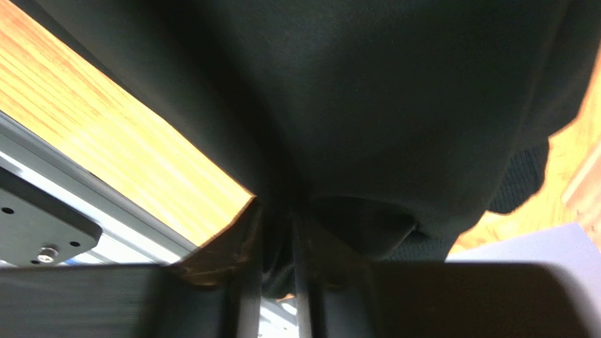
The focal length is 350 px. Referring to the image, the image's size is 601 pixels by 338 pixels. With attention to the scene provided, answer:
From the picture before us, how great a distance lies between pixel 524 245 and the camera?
24.2cm

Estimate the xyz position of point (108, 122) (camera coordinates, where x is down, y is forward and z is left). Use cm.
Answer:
(-2.1, 15.0, 8.6)

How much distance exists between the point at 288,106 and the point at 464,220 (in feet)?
0.396

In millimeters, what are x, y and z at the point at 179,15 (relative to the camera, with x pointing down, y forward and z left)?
(-51, 113, 41)

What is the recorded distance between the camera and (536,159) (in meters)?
0.181

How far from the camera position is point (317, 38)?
120 mm

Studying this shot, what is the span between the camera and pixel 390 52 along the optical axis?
12.8 cm

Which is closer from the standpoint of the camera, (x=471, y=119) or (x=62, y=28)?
(x=62, y=28)

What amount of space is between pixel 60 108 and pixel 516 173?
0.222 m

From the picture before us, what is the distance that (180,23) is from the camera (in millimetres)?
114

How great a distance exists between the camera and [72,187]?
181 millimetres

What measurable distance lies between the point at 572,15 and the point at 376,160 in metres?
0.085

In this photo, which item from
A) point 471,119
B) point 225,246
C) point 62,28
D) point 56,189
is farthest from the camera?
point 56,189

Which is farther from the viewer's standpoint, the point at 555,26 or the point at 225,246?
the point at 555,26

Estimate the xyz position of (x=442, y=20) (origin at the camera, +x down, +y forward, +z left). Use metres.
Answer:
(-0.051, 0.120, -0.048)

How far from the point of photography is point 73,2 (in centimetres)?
10.5

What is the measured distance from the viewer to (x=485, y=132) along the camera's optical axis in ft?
0.505

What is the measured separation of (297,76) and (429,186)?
0.283 feet

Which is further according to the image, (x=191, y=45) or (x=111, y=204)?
(x=111, y=204)

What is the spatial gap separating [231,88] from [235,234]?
6.0 centimetres

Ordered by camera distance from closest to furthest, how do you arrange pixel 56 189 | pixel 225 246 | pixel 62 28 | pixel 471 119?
pixel 225 246, pixel 62 28, pixel 471 119, pixel 56 189

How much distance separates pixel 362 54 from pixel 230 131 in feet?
0.192

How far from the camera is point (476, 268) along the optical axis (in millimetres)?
35
